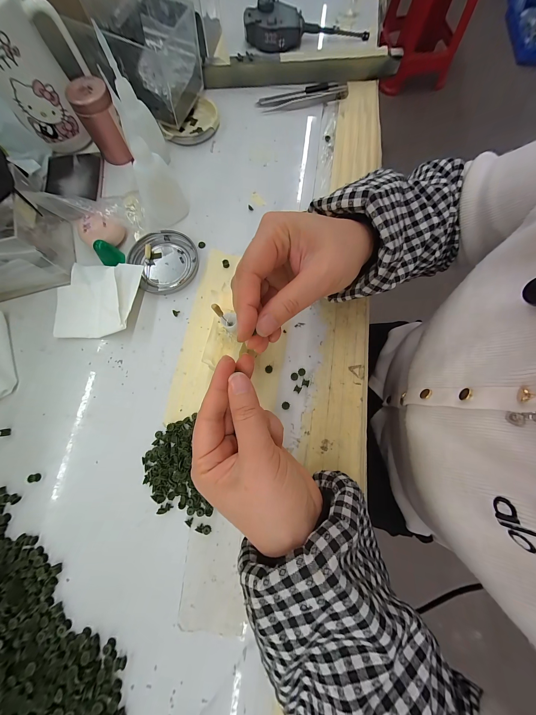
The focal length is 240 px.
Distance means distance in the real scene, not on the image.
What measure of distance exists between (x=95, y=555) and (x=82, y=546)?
0.01 meters

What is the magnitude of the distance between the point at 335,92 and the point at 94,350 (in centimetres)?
46.3

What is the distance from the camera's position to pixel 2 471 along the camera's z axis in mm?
225

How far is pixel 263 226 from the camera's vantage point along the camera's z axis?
0.514 feet

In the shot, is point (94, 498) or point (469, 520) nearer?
point (469, 520)

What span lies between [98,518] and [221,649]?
15.0 centimetres

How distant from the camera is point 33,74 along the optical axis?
25.1 cm

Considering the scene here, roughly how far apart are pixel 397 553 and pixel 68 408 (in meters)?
0.51

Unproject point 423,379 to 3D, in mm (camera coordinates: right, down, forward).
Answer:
(151, 21, 228)

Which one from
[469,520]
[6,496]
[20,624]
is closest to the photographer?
[469,520]

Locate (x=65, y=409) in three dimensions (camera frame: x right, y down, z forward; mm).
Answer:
(-205, 53, 239)

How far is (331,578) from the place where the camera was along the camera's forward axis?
0.388 ft

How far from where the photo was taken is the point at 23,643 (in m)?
0.19

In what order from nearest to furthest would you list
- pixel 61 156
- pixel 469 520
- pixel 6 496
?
1. pixel 469 520
2. pixel 6 496
3. pixel 61 156

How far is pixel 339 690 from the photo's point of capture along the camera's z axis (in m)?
0.13

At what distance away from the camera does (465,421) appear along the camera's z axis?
0.19 m

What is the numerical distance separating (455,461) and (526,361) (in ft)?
0.28

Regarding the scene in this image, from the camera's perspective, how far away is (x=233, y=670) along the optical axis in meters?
0.19

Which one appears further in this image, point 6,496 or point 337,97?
point 337,97

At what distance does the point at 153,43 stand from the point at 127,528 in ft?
1.84

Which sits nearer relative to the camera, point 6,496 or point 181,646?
point 181,646

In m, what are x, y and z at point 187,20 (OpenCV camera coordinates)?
(-0.097, -0.402, 0.281)

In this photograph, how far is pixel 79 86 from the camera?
10.12 inches
